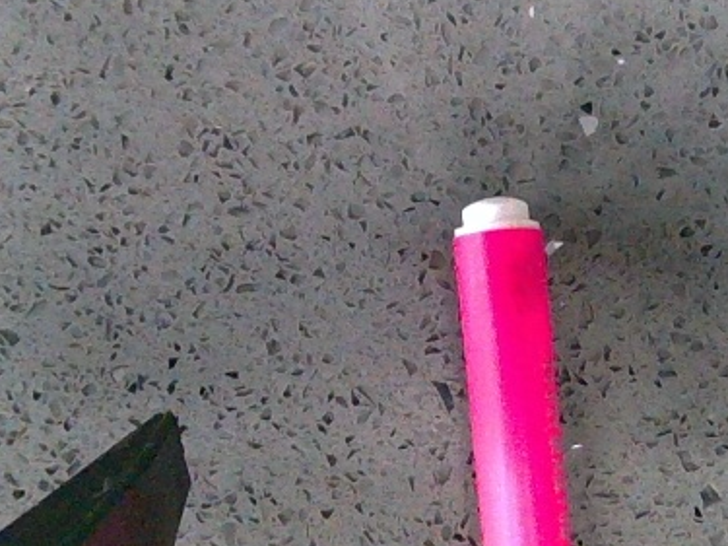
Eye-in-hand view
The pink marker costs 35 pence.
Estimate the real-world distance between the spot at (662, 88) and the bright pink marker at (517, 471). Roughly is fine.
Around 7 cm.
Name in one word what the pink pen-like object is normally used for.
Marking
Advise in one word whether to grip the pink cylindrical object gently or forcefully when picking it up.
Gently
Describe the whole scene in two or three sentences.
A bright pink cylindrical object with a white end, which looks like a marker, lies on a grey speckled surface. It extends out of view at the bottom of the photo. A dark pointed shape, probably part of the gripper, pokes in at the lower left.
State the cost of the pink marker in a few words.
35 pence
